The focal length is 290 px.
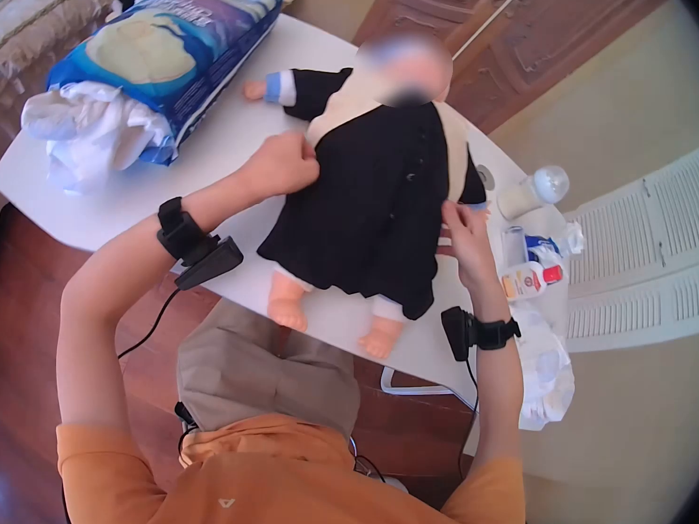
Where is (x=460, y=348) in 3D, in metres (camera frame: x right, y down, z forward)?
(0.146, 0.111, 0.345)

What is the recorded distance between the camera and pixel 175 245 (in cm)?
21.5

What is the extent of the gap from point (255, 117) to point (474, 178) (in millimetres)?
362

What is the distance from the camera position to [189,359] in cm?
44.6

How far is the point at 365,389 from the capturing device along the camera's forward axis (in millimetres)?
1094

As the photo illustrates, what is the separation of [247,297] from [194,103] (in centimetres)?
23.1

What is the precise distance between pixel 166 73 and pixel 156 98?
31 mm

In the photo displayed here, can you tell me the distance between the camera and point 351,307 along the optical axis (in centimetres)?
34.3

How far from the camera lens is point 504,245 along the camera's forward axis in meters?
0.517

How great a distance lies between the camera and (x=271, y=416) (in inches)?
15.29

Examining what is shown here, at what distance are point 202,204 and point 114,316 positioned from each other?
126 millimetres

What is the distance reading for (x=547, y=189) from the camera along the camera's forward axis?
44.5cm

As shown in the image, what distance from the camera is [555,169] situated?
1.394 feet

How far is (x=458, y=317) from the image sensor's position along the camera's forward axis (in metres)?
0.337

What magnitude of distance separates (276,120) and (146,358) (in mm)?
876

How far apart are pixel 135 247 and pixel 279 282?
15.3 cm

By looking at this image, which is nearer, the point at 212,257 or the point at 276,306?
the point at 212,257

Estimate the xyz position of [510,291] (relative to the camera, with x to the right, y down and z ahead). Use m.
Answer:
(0.294, 0.054, 0.468)

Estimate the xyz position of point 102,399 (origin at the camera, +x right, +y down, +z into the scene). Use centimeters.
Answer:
(-18.1, 10.8, 14.1)
